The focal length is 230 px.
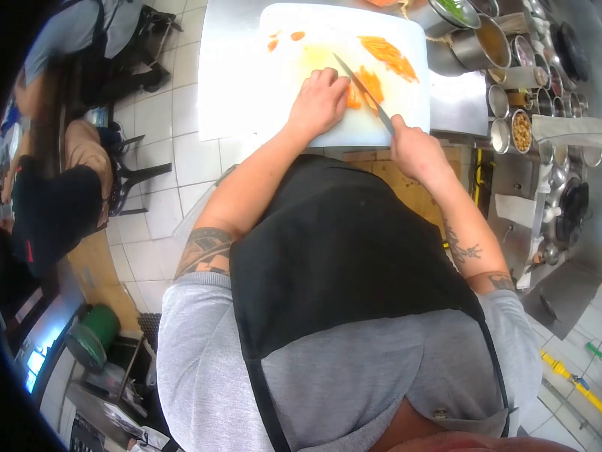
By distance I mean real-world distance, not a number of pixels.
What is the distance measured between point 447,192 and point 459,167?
154.9 centimetres

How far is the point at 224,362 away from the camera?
0.14m

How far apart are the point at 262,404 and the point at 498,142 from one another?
2.933 feet

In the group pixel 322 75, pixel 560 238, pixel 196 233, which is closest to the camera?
pixel 196 233

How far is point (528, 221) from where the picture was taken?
30.49 inches

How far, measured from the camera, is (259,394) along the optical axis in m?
0.12

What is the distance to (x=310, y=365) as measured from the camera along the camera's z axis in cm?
14.4

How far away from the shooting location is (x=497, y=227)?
1023 mm

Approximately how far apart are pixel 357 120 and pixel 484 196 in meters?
1.43

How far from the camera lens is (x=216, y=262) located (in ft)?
0.78

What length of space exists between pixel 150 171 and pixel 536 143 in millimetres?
1976

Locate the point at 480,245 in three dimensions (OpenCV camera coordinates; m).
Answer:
(0.288, 0.033, 0.292)

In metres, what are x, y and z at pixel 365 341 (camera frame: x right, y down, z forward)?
(0.046, 0.089, 0.156)

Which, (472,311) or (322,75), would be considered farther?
(322,75)

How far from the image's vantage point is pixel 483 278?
281mm

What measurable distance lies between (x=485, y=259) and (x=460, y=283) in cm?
15.9

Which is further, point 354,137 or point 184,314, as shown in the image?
point 354,137

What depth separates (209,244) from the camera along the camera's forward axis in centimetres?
25.3

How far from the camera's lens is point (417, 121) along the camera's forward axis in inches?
17.43

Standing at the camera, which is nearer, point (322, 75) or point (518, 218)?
point (322, 75)

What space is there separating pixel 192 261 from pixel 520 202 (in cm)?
141.6

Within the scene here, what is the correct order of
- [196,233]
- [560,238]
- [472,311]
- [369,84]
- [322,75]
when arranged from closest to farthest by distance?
[472,311] < [196,233] < [322,75] < [369,84] < [560,238]

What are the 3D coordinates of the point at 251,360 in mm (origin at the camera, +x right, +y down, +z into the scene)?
(-38, 93, 141)
